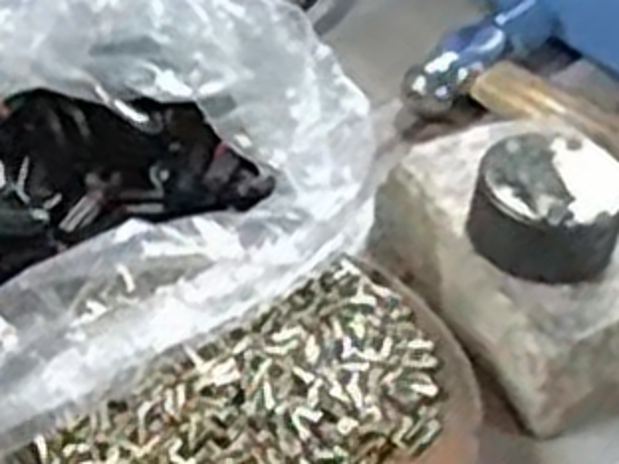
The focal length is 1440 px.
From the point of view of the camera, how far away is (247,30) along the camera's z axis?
39.0cm

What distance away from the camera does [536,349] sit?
0.365 metres

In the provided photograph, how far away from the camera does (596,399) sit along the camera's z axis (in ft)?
1.291

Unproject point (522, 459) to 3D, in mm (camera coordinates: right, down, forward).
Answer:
(54, 58, 372)

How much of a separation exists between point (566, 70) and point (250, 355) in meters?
0.201

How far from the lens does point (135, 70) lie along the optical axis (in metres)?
0.392

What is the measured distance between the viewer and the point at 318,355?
0.360 m

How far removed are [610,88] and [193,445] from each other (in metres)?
0.224

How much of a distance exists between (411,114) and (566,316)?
12.2 cm

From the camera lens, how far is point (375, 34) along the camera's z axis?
0.509m

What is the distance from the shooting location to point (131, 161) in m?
0.426

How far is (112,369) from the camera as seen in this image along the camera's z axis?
0.346 meters

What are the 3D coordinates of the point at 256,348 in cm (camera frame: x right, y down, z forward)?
(-1.3, 2.9, 35.7)

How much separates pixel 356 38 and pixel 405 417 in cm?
18.9

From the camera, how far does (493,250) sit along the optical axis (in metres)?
0.382

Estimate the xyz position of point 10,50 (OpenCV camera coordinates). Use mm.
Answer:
(-77, -47, 368)
